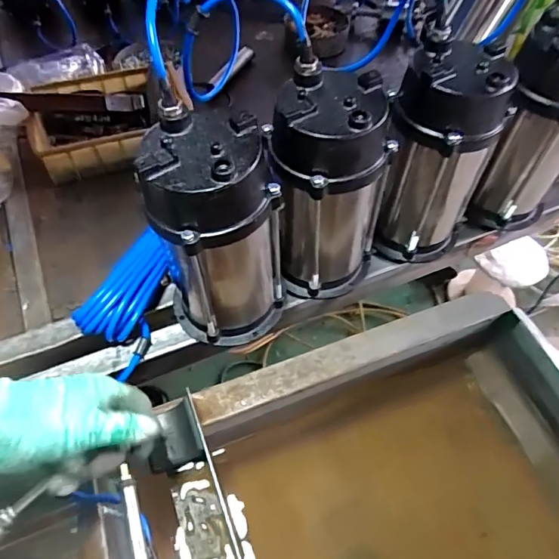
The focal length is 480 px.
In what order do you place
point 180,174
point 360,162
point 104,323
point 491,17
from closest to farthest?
point 180,174
point 360,162
point 104,323
point 491,17

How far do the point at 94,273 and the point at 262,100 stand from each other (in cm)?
48.3

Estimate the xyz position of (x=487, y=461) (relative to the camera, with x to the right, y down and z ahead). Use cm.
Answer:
(30.1, 26.4, 68.7)

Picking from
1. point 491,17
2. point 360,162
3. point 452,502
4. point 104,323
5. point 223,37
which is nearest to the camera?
point 360,162

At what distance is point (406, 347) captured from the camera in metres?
0.589

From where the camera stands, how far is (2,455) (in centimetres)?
35.3

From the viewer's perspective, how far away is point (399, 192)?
616mm

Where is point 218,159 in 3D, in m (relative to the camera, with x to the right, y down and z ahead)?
(-0.052, -0.101, 0.402)

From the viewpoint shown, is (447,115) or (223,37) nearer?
(447,115)

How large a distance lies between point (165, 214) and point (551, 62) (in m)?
0.444

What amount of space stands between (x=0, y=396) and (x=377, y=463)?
552 millimetres

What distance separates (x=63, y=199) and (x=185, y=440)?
417 mm

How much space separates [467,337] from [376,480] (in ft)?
0.858

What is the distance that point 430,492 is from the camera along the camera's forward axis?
2.270 ft

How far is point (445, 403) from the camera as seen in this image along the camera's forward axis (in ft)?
2.418

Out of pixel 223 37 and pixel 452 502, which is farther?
pixel 223 37

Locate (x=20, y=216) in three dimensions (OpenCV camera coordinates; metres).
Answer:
(-0.379, -0.092, 0.696)

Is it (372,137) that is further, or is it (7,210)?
(7,210)

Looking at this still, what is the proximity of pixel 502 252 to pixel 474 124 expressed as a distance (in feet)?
3.267

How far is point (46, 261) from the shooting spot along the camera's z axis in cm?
65.2

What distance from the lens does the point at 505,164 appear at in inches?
25.68

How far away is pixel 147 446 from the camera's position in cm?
41.2

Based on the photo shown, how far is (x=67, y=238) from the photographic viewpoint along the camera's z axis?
0.679m
